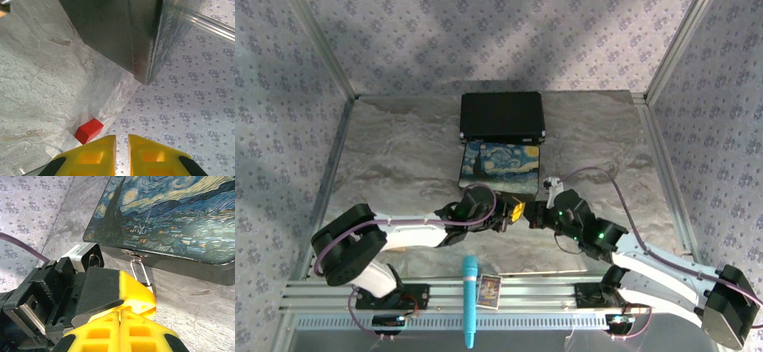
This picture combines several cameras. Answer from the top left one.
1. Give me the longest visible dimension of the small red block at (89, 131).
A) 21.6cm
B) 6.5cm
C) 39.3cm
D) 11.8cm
B
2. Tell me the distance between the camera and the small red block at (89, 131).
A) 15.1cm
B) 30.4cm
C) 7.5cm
B
